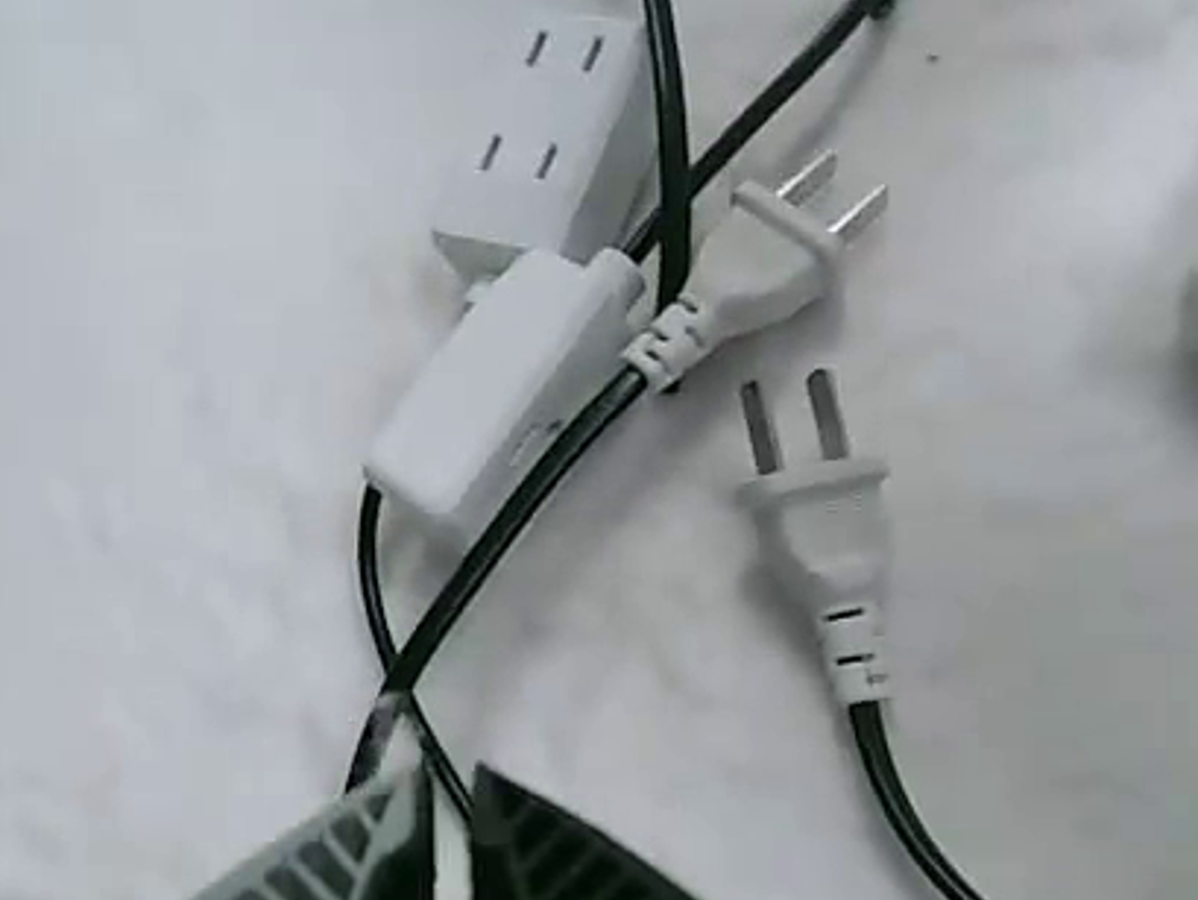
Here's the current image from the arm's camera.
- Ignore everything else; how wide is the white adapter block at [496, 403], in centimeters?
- Close to 2 centimeters.
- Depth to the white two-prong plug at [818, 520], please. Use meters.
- It's about 0.20 meters away.
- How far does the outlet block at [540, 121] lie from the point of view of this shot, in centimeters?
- 22 centimeters, roughly.
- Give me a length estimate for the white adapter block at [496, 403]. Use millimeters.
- That's around 51 millimeters.
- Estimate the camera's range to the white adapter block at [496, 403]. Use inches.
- Looks like 8 inches.
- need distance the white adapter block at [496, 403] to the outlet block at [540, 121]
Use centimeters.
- Somewhere around 5 centimeters.
